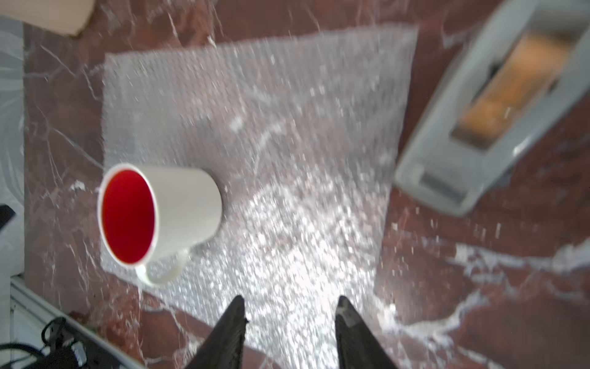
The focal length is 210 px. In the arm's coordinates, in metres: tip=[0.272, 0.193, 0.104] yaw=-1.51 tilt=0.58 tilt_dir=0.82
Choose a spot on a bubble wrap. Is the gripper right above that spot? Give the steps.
Bubble wrap: pixel (277, 113)
Where the gripper would land: (336, 237)
Offset right in the image ≈ -0.063 m
Offset up in the image ≈ 0.112 m
Image right, in the arm's axes = (cos(yaw), sin(yaw)) = (cos(-1.51), sin(-1.51)) = (0.061, -0.998)
Image up, in the arm's axes = (-sin(yaw), cos(yaw)) = (0.998, 0.061)
Move = offset right * image right + offset up * image up = -0.063 * (0.061, -0.998) + 0.112 * (0.998, 0.061) = (0.108, 0.070) m
Goal = tip + move = (0.272, 0.193) + (0.108, 0.070) = (0.380, 0.263) m
Length of the move = sqrt(0.108^2 + 0.070^2) = 0.129 m
Lined up (within 0.02 m)? 0.129 >= 0.02, so no
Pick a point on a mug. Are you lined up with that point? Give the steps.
Mug: pixel (158, 209)
Where the gripper would land: (336, 237)
Offset right in the image ≈ -0.124 m
Offset up in the image ≈ 0.028 m
Image right, in the arm's axes = (cos(yaw), sin(yaw)) = (cos(-1.51), sin(-1.51)) = (0.061, -0.998)
Image up, in the arm's axes = (-sin(yaw), cos(yaw)) = (0.998, 0.061)
Move = offset right * image right + offset up * image up = -0.124 * (0.061, -0.998) + 0.028 * (0.998, 0.061) = (0.020, 0.125) m
Goal = tip + move = (0.272, 0.193) + (0.020, 0.125) = (0.292, 0.318) m
Length of the move = sqrt(0.020^2 + 0.125^2) = 0.127 m
Lined up (within 0.02 m)? 0.127 >= 0.02, so no
